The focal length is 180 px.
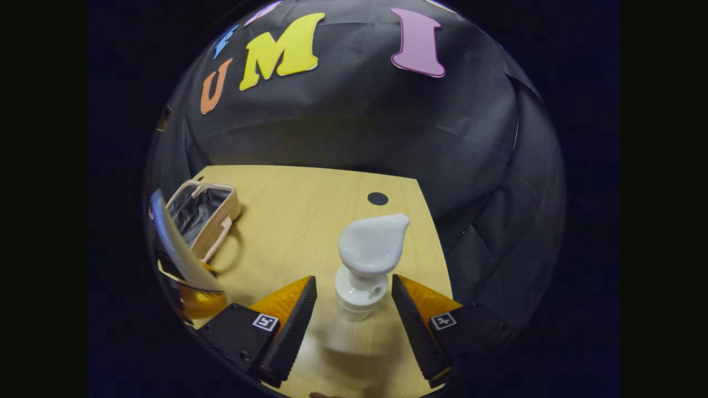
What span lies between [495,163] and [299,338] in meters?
0.80

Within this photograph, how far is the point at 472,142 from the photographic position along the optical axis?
18.99 inches

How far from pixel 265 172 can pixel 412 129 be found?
520 mm

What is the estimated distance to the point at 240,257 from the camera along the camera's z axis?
30.7 cm

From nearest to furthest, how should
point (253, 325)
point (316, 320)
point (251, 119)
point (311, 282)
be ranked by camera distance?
1. point (253, 325)
2. point (311, 282)
3. point (316, 320)
4. point (251, 119)

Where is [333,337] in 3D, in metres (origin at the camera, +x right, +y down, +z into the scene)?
(-0.030, 0.205, 0.209)

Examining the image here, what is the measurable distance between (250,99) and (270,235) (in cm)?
54.4

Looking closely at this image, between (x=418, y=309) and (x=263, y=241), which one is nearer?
(x=418, y=309)

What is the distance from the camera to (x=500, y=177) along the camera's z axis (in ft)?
1.83

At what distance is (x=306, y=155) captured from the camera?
60.1 centimetres

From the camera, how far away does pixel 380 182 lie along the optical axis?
546 millimetres

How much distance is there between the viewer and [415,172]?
1.993ft

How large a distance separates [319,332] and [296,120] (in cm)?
64.2

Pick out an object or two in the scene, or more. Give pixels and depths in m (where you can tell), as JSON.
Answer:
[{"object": "tube", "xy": [176, 244]}, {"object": "wooden table", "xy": [310, 210], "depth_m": 0.426}, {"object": "suitcase", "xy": [204, 215], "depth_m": 0.379}, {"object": "white pump bottle", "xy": [367, 260]}]

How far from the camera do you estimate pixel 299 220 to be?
399 mm

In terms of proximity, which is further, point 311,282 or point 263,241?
point 263,241

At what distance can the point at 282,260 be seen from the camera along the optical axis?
0.31 m

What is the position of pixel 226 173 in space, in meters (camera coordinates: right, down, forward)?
(-0.501, -0.190, 0.571)
